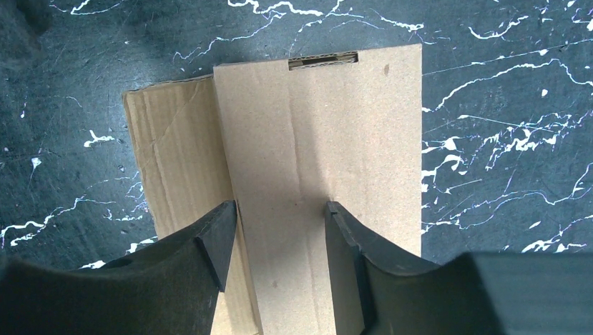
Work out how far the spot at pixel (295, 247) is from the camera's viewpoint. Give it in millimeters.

150 mm

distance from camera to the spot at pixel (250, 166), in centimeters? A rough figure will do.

14 cm

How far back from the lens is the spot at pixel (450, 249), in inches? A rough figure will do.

9 in

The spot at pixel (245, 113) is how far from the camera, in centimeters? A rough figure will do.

13 cm

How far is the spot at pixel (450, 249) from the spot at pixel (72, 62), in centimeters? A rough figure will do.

27 cm

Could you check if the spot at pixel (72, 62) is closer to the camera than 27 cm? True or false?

true

